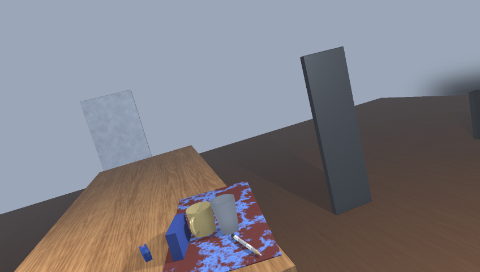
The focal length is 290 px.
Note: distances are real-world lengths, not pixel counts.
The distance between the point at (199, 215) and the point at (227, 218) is 8 centimetres.
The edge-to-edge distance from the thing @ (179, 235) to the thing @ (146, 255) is 7 centimetres.
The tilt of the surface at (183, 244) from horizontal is 90 deg.
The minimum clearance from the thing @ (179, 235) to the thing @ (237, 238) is 12 centimetres.
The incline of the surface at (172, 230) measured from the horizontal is 2 deg.
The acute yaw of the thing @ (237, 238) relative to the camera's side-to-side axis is 60 deg.
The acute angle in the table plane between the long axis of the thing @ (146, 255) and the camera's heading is 28 deg.
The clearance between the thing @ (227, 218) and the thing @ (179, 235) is 9 centimetres.
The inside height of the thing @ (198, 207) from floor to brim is 7 centimetres.
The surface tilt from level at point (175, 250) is 90 deg.
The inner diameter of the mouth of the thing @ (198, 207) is 7 centimetres.
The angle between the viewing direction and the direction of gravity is 80 deg.
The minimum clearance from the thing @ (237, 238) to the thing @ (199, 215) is 8 centimetres.
